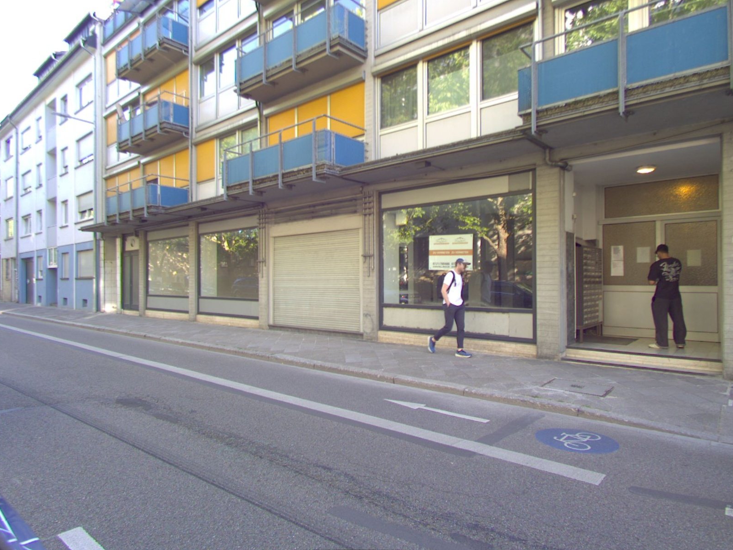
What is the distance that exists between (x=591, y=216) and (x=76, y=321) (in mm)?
18464

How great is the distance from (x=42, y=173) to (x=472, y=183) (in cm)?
2864

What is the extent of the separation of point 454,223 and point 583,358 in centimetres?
861

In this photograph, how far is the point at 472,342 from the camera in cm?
895

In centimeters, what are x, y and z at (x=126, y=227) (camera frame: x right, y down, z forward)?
(-975, -187, 1836)

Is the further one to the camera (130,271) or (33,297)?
(33,297)

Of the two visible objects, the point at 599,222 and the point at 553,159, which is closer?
the point at 553,159

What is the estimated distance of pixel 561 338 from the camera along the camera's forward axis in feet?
25.6

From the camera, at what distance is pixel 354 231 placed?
1099 cm

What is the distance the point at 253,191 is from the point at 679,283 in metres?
8.97

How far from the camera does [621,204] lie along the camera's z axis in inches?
373

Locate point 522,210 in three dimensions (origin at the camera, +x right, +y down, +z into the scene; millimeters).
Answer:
(3529, -1408, 10470)

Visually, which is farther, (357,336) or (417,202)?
(357,336)

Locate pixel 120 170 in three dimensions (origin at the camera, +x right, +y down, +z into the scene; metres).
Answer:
(-10.85, -4.49, 19.86)

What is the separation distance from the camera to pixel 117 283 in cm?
2122

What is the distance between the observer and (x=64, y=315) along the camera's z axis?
2108 cm

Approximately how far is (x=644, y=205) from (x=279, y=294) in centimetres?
890

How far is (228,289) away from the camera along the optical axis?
21.1 meters

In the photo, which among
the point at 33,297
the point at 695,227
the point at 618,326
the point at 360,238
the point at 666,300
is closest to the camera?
the point at 666,300

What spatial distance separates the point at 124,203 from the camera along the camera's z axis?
52.3 feet

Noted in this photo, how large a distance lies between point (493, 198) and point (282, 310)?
6.56m

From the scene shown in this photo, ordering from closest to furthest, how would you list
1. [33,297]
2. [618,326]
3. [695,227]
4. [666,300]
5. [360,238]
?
[666,300]
[695,227]
[618,326]
[360,238]
[33,297]

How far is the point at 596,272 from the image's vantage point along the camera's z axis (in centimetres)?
970
